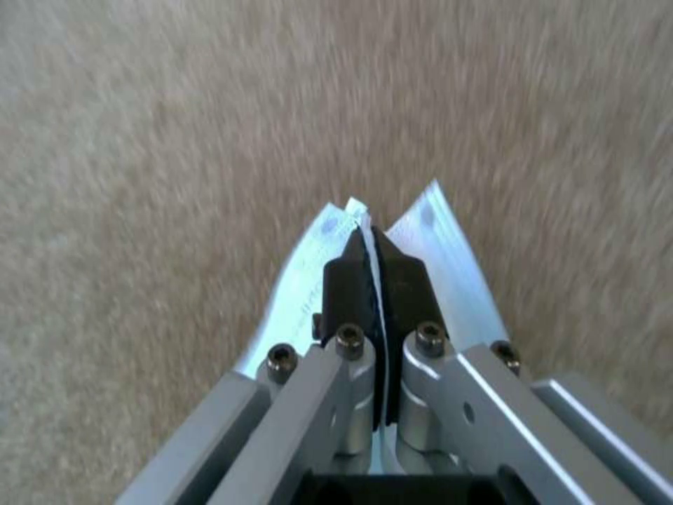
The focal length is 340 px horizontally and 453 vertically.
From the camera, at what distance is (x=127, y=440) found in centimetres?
14.5

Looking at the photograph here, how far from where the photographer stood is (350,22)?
180 mm

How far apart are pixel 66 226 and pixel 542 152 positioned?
24.1 cm

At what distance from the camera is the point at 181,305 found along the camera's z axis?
0.513 ft

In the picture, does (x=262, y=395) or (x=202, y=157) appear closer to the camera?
(x=262, y=395)

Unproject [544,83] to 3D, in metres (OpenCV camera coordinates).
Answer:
(0.094, -0.057, 0.150)

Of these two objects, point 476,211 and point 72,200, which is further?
point 72,200

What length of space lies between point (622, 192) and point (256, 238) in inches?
6.09

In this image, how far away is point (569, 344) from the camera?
0.122m

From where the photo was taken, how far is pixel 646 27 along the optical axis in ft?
0.484

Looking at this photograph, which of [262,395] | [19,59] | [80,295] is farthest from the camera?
[19,59]

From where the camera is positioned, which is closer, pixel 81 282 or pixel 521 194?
pixel 521 194

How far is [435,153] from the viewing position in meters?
0.151

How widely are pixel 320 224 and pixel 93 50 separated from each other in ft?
0.605

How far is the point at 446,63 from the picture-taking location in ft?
0.532

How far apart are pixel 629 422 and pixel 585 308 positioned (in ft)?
0.231

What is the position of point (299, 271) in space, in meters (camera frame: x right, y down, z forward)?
(-0.017, 0.007, 0.151)

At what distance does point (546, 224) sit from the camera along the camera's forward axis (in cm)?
13.5

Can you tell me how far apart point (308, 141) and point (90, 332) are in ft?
0.419

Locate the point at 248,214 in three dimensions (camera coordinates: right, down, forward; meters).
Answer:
(-0.043, -0.013, 0.162)

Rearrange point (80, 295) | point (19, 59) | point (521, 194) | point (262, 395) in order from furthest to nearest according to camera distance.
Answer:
point (19, 59) > point (80, 295) > point (521, 194) > point (262, 395)

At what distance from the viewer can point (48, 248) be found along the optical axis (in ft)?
0.591

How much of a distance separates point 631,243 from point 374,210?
100 millimetres
